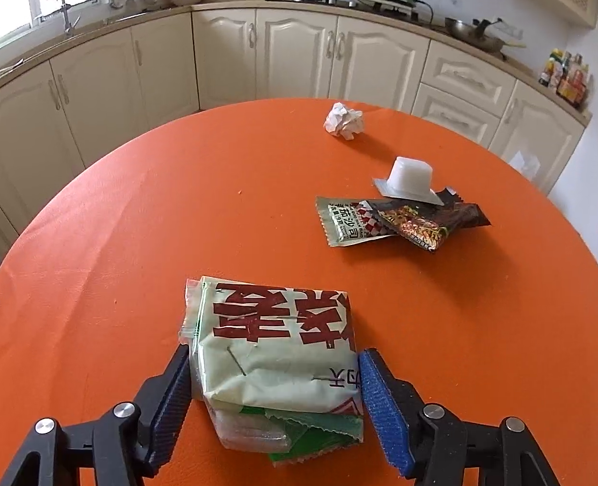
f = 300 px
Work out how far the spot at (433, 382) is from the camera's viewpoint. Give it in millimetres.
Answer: 131 millimetres
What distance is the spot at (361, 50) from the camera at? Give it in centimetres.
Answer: 112.4 centimetres
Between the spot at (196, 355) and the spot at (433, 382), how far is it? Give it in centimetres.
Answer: 11.6 centimetres
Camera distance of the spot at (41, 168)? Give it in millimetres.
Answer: 842 millimetres
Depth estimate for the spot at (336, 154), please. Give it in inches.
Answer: 10.1 inches
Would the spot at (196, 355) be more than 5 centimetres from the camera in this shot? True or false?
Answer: true
